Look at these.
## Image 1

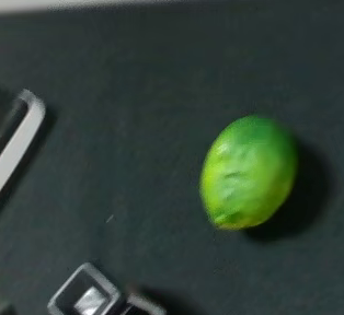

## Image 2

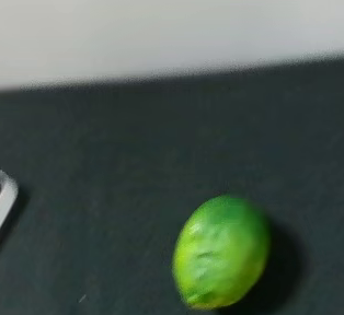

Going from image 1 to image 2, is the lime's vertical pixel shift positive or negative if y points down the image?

positive

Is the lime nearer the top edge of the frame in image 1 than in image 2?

yes

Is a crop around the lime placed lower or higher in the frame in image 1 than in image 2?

higher

